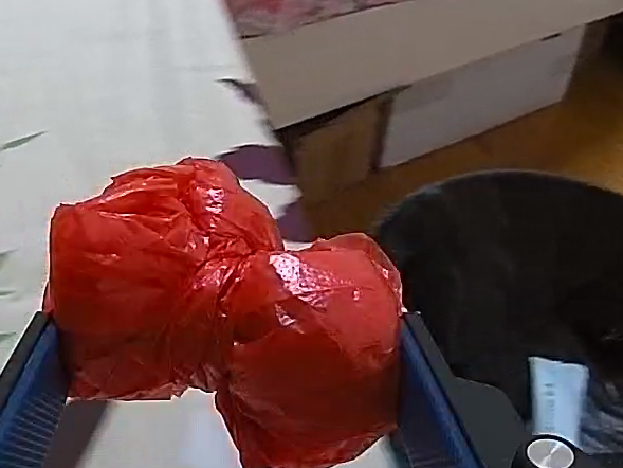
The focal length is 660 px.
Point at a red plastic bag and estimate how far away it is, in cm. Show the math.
Pixel: (177, 287)
Edges: (51, 239), (395, 388)
Apparent size = √((395 − 51)² + (388 − 239)²) = 375 px
True size ≈ 6.7 cm
Distance = focal length × true size / apparent size = 660 × 6.7 / 375 = 11.8 cm
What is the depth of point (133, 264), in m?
0.12
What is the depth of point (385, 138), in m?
1.23
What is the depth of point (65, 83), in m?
0.34
